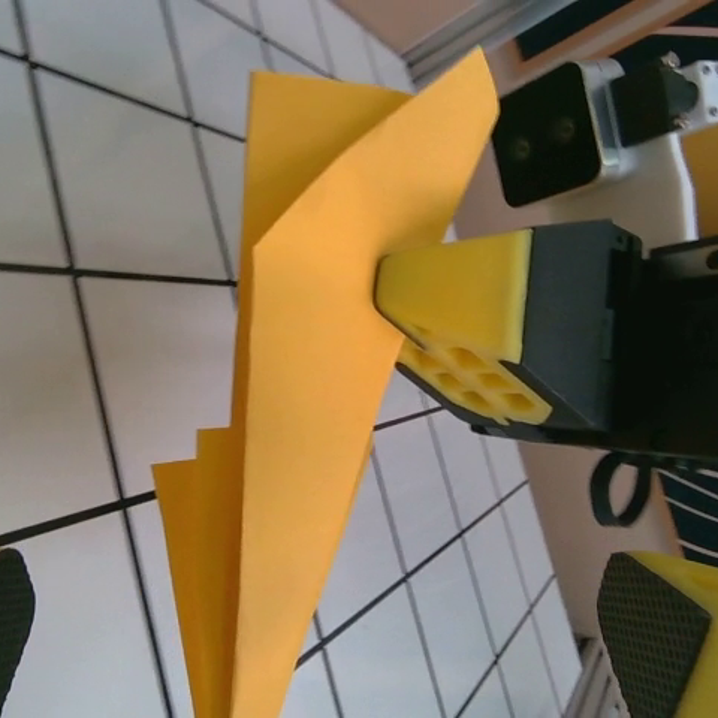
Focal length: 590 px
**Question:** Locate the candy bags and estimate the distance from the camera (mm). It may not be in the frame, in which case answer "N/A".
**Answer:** N/A

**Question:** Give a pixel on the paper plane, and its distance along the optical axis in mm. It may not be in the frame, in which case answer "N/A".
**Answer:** 310,421, 135 mm

